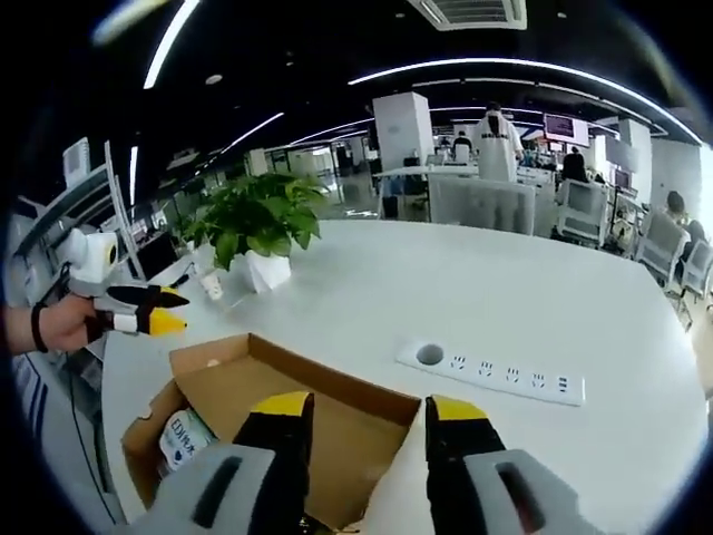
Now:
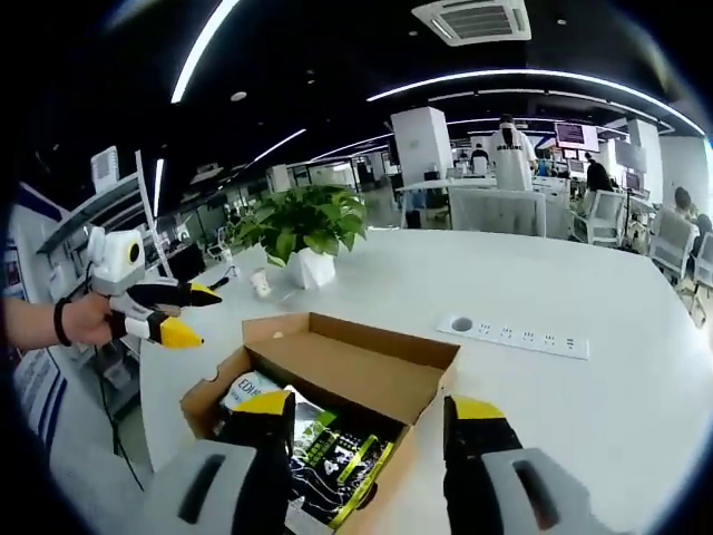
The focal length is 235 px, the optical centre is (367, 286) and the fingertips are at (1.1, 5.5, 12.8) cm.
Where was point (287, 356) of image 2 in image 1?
[217, 395]
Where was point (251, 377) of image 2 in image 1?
[182, 417]
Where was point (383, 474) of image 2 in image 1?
out of view
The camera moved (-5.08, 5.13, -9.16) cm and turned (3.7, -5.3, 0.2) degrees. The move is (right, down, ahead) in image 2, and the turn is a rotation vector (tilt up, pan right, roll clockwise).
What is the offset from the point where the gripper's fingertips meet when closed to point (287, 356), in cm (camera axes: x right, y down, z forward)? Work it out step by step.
Match in image 1: (217, 395)
Lens distortion: too large to triangulate
Depth: about 31.4 cm
Right of the camera: about -11.4 cm
Down from the camera: about 9.9 cm
Offset = (right, down, depth) - fingertips = (-11.4, 9.9, 31.4) - (1.1, 5.5, 12.8) = (-12.5, 4.4, 18.6) cm
Between the fingers? no
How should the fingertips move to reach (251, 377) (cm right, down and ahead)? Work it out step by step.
Match in image 1: (182, 417)
Lens distortion: too large to triangulate
Depth: about 30.4 cm
Right of the camera: about -17.5 cm
Down from the camera: about 13.6 cm
Offset = (right, down, depth) - fingertips = (-17.5, 13.6, 30.4) - (1.1, 5.5, 12.8) = (-18.6, 8.1, 17.6) cm
Between the fingers? no
